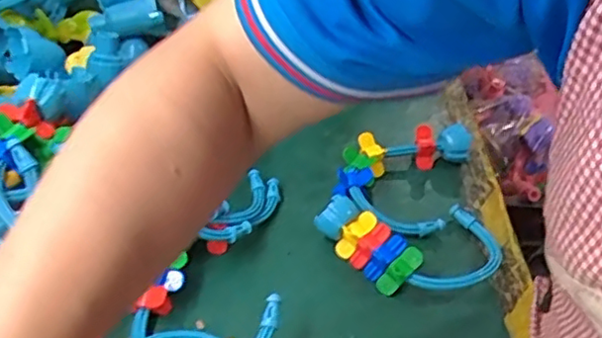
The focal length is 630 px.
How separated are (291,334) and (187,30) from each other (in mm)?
360

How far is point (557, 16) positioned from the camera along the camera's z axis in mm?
244

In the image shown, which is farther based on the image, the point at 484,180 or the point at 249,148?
the point at 484,180

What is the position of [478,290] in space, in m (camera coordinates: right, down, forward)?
(0.187, 0.127, 0.657)

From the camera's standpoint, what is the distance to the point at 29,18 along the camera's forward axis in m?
0.853

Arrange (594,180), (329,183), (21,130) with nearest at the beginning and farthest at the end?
(594,180) → (21,130) → (329,183)

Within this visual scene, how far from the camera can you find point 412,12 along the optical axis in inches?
9.90

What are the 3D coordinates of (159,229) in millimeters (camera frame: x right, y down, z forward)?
(-61, 26, 270)

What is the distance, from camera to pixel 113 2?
0.900 metres

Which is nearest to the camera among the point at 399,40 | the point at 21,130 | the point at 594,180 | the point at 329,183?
the point at 594,180

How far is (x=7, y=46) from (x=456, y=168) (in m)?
0.565

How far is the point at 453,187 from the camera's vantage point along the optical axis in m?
0.788

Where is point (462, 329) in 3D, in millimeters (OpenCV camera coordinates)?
(162, 161, 626)

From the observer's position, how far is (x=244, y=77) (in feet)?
0.969

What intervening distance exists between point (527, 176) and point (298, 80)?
1.076 metres

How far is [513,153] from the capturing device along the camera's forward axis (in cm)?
127.6

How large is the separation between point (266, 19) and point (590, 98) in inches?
5.48

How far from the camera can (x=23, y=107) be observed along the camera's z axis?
0.601 m

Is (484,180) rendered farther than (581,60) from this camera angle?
Yes

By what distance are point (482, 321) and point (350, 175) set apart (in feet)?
0.736

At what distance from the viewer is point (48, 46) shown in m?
0.685

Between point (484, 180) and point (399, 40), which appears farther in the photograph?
point (484, 180)

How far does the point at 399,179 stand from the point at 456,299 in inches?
7.55
